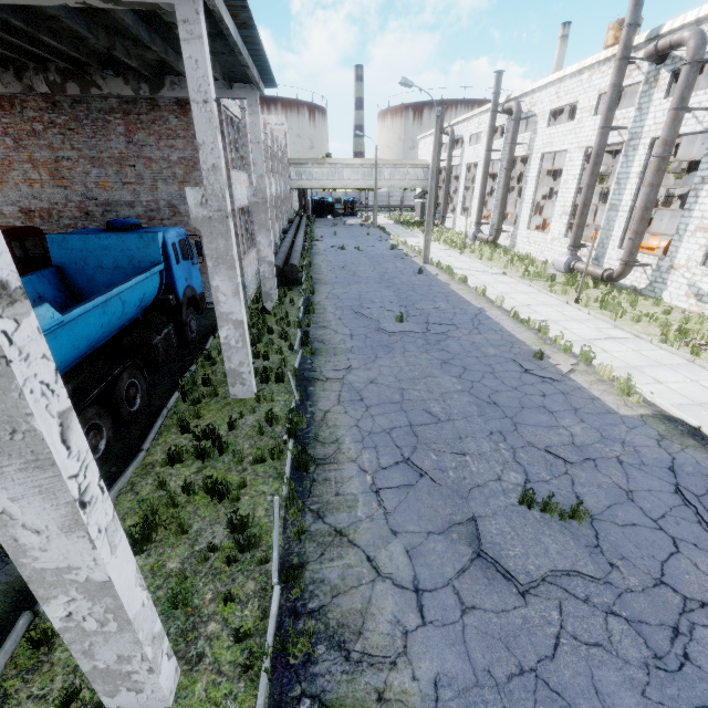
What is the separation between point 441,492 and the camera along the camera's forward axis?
20.3 ft

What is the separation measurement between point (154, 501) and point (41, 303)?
354cm

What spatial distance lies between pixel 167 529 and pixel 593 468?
7658 millimetres

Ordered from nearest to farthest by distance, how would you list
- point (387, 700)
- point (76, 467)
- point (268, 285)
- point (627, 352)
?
point (76, 467) < point (387, 700) < point (627, 352) < point (268, 285)

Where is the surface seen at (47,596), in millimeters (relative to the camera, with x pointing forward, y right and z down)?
(2805, -2432, 1924)

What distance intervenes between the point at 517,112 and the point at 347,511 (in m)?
30.6

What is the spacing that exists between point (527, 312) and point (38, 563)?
16036 millimetres

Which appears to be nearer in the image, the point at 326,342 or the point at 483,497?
the point at 483,497

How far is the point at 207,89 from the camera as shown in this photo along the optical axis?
6301mm

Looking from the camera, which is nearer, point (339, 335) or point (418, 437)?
point (418, 437)

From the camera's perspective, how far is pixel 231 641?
13.6 feet

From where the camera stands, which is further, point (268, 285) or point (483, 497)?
point (268, 285)

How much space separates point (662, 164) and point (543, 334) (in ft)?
33.3

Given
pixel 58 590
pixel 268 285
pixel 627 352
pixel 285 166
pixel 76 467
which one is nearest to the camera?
pixel 76 467

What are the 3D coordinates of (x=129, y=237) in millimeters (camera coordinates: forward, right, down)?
(9492, -6007, -3129)

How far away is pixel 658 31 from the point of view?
628 inches

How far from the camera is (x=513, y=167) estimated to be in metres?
29.9

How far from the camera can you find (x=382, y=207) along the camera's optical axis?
69625 millimetres

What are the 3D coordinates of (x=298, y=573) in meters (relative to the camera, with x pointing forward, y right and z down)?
(4.97, -0.78, 3.08)

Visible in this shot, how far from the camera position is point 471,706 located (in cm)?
371

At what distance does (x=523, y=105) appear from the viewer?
26656mm

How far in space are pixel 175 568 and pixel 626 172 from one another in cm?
2453

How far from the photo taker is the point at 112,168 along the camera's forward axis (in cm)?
1316
